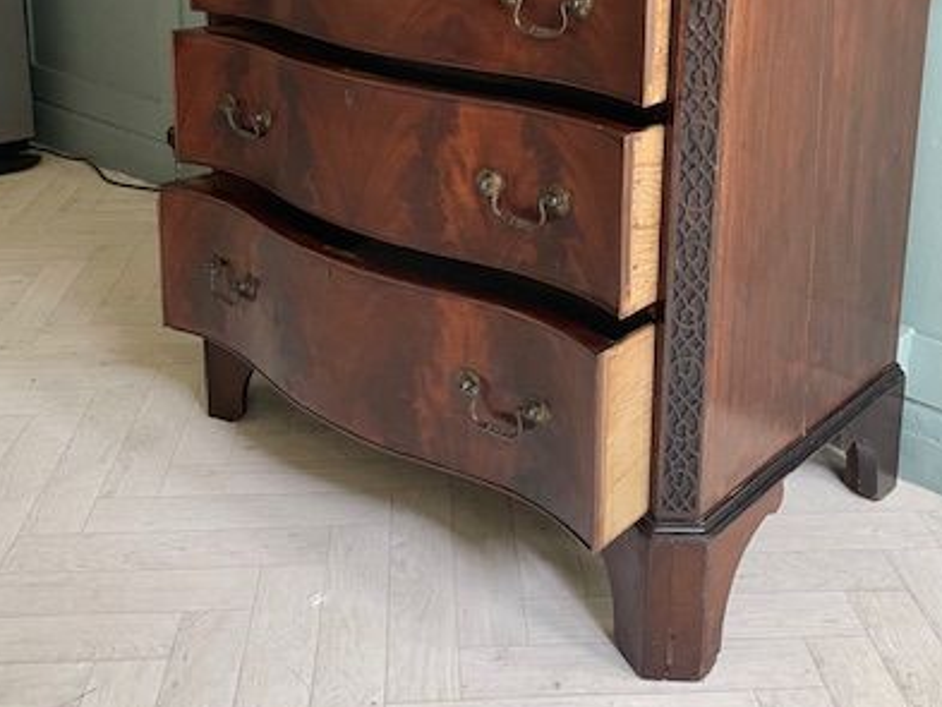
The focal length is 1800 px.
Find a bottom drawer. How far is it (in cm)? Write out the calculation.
Pixel: (415, 358)
Opposite edges: (161, 238), (645, 468)
Span in pixels = sqrt((645 - 161)^2 + (468 - 238)^2) = 536 px
True span ≈ 59.2 cm
Distance from the camera = focal length * true span / span in pixels = 1800 * 59.2 / 536 = 198.8 cm
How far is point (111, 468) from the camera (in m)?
2.310
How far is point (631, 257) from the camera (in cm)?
180.1
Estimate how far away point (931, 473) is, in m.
2.272
